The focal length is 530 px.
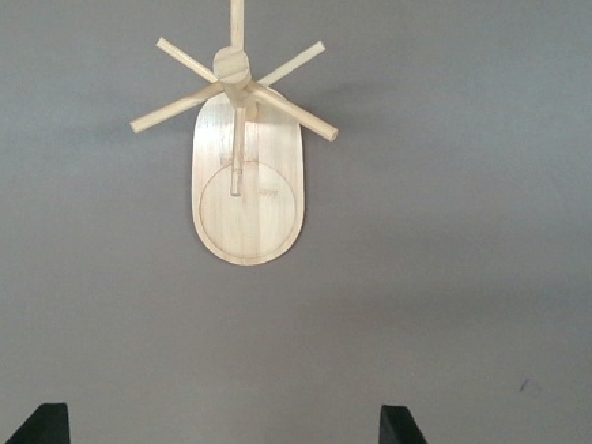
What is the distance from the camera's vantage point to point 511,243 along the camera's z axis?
0.679 m

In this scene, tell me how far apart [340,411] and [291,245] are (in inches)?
9.07

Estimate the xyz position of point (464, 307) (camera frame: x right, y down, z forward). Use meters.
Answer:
(0.213, 0.109, 0.684)

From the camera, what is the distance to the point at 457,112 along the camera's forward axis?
0.660 meters

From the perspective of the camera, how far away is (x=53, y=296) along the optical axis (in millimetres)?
654

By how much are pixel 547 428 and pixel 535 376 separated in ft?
0.243

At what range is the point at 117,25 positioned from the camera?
62.5 cm

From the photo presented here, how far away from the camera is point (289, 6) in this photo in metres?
0.636

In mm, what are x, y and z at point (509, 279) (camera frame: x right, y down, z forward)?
(269, 74, 684)

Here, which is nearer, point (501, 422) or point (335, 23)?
point (335, 23)

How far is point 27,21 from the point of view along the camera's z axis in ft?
2.027

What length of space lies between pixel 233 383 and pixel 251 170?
0.907ft

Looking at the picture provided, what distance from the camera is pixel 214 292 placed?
66.5 centimetres

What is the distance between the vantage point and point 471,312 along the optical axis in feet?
2.249

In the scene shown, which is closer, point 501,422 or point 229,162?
point 229,162

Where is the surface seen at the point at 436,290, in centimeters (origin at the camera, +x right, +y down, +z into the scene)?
(17.6, 8.8, 68.0)

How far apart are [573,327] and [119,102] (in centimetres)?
63.9

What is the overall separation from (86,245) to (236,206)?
0.649 feet

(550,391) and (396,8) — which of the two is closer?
(396,8)

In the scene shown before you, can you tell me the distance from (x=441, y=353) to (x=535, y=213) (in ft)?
0.694

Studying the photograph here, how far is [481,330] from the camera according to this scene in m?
0.689
